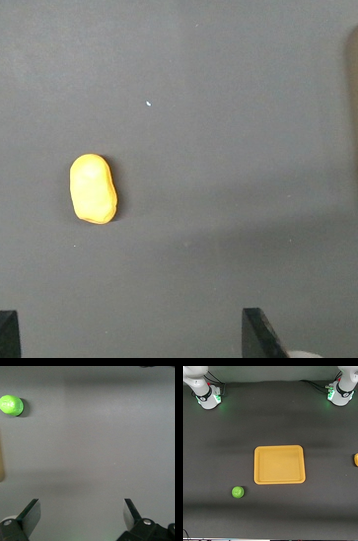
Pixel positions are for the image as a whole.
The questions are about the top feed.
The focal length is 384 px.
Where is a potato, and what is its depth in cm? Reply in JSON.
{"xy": [95, 188], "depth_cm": 48.2}
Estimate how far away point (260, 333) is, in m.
0.128
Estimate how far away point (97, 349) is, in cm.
58.3
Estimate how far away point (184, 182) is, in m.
0.527
